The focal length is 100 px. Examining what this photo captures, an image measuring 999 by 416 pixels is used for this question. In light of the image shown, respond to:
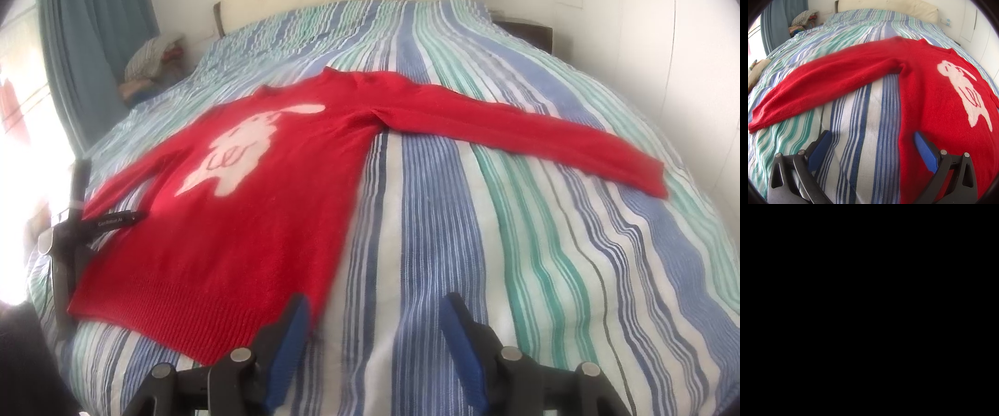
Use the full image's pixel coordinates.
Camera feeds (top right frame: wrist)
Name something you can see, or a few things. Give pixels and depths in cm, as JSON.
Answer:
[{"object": "striped bed cover", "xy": [857, 156], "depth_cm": 7.2}, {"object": "red sweater", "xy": [928, 97], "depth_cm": 11.4}]

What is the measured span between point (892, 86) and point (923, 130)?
0.224ft

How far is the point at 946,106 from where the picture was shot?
4.05 inches

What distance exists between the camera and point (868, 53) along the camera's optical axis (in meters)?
0.17

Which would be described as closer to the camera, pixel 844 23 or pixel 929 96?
pixel 929 96

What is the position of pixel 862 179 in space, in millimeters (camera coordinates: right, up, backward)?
(-8, -60, -60)

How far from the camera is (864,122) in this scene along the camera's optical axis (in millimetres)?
92

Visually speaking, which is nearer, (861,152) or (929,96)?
(861,152)

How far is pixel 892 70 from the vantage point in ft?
0.47

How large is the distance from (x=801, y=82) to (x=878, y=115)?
0.12 m

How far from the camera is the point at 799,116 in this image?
9.0cm

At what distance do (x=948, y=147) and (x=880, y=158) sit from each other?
0.257 ft

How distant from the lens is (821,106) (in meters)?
0.10

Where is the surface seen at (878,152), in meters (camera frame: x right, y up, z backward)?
(0.006, -0.041, -0.075)

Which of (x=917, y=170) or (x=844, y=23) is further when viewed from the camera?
(x=844, y=23)

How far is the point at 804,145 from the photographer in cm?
7.1

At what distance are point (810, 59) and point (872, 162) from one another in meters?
0.23

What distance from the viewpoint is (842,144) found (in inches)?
3.03
